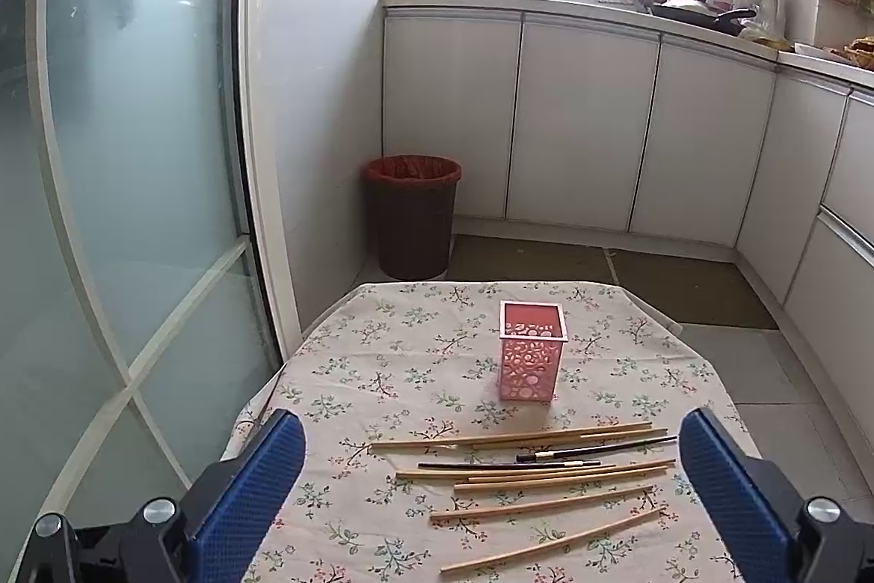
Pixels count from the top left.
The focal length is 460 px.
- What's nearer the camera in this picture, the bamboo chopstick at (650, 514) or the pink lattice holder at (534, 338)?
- the bamboo chopstick
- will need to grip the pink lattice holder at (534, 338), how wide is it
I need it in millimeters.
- ~68 mm
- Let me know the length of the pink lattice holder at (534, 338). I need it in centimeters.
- ~12.1 cm
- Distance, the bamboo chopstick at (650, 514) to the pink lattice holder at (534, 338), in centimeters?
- ~23.5 cm
